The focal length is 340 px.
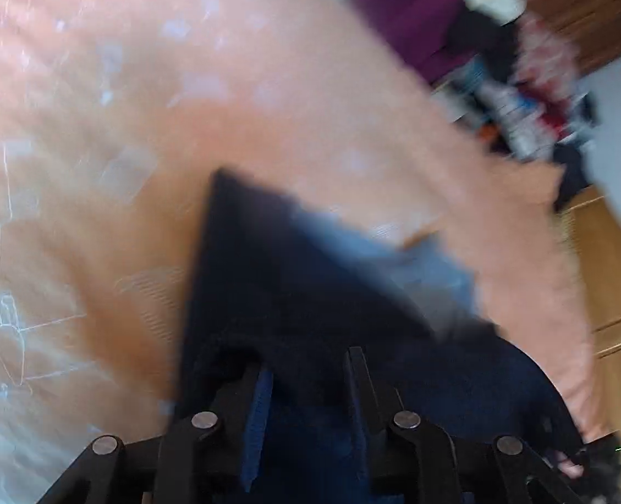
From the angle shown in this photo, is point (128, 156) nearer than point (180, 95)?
Yes

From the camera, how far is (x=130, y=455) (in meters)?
0.06

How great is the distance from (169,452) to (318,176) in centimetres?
18.4

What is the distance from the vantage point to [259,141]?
0.606ft

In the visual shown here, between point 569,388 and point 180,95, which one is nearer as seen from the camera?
point 180,95

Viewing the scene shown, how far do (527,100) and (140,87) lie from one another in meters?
1.61

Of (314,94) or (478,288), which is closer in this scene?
(314,94)

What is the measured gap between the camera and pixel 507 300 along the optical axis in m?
0.50

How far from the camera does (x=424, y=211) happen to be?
0.34 meters

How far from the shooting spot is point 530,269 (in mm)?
797

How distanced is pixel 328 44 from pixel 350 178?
0.26m

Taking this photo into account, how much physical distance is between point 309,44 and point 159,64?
240 millimetres

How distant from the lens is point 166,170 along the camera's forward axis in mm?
131

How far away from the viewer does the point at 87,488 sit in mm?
46

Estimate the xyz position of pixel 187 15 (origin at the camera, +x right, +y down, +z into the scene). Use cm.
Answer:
(-8.8, -17.2, 18.8)

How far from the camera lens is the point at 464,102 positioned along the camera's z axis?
49.09 inches

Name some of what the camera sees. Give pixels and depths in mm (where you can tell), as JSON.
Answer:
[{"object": "peach bed sheet", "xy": [41, 125], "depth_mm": 90}, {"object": "dark navy garment", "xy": [261, 262]}]

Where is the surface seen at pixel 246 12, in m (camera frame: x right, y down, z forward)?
(-0.060, -0.226, 0.256)
